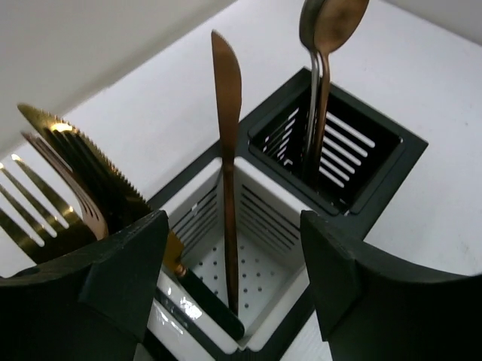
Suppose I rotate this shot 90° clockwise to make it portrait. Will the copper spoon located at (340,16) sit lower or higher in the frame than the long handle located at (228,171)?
lower
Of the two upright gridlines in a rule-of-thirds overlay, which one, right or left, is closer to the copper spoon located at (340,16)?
right
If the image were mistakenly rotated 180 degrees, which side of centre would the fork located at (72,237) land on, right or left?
right
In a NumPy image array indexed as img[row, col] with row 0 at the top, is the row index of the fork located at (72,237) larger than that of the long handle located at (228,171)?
yes
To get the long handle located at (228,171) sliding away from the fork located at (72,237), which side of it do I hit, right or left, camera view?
left
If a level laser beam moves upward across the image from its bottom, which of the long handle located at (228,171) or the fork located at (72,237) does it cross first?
the fork
